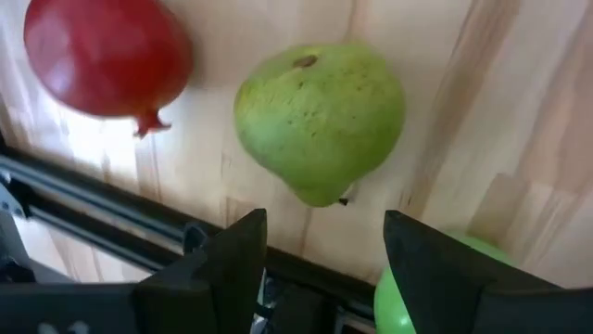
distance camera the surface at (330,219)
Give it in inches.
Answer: 8
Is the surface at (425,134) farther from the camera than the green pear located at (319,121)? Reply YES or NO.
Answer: YES
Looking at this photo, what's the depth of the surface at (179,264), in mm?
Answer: 66
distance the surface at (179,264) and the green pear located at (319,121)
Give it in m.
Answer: 0.07
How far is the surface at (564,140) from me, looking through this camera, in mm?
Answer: 142
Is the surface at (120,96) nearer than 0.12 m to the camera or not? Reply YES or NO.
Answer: NO
